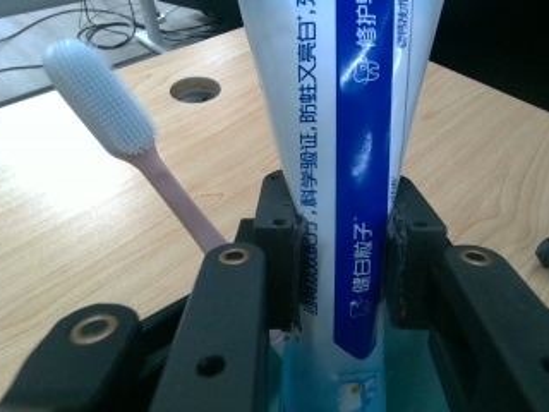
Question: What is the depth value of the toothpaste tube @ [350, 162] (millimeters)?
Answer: It's roughly 83 mm from the lens.

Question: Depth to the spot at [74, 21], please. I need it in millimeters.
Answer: Estimated at 1842 mm.

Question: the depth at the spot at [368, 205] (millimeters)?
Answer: The spot at [368, 205] sits about 86 mm away.

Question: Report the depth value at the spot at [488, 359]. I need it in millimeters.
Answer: About 54 mm from the camera.

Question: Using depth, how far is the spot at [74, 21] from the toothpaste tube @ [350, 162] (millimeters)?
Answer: About 2177 mm apart.

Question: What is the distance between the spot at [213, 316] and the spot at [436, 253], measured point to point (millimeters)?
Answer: I get 49 mm.

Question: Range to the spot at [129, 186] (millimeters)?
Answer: The depth is 286 mm.

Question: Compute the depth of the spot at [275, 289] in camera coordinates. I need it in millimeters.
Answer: Around 84 mm.

